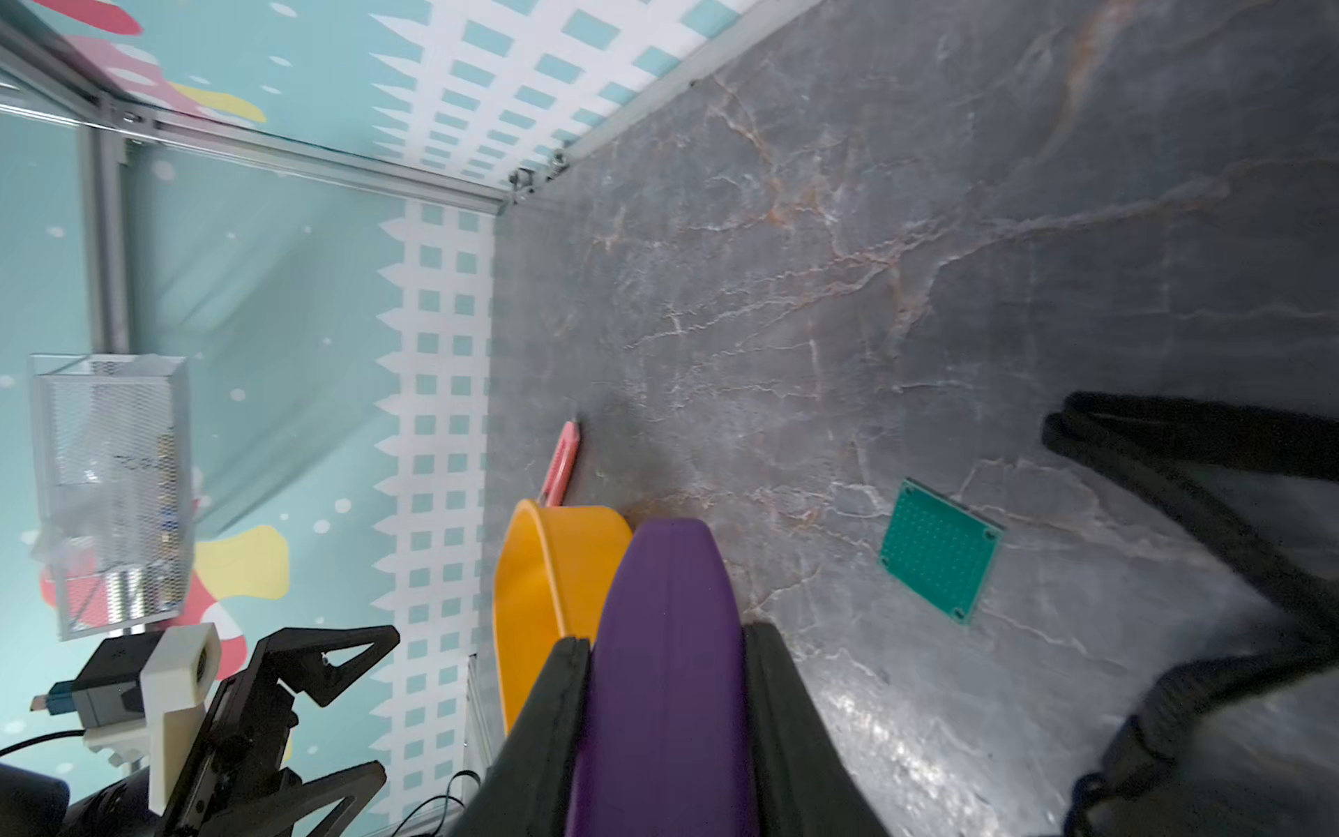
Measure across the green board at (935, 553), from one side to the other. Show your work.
Actual size ≈ 3.0 cm
Edges: (915, 591), (960, 508)
Apparent size = √((960 − 915)² + (591 − 508)²) = 94 px
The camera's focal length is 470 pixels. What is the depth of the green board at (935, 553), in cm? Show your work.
Depth = focal length × actual size ÷ apparent size = 470 × 3.0 ÷ 94 = 15.0 cm
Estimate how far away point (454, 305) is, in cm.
73.4
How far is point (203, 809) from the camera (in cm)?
26.6
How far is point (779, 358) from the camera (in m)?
0.203
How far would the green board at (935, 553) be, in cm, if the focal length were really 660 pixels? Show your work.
Depth = focal length × actual size ÷ apparent size = 660 × 3.0 ÷ 94 = 21.1 cm
